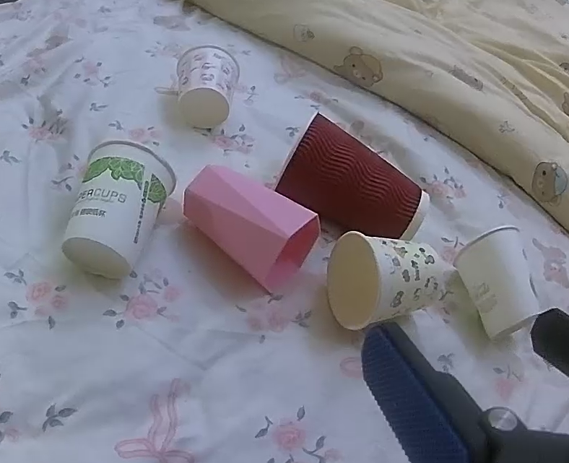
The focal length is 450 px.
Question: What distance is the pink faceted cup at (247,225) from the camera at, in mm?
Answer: The camera is 312 mm from the pink faceted cup at (247,225).

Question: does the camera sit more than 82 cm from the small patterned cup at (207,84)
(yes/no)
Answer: no

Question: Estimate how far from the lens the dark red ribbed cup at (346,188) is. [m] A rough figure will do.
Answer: 0.37 m from the camera.

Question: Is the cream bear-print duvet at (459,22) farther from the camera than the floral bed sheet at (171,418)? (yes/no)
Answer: yes

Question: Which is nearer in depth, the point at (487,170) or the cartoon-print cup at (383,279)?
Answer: The cartoon-print cup at (383,279) is closer.

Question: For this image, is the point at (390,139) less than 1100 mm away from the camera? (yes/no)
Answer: yes

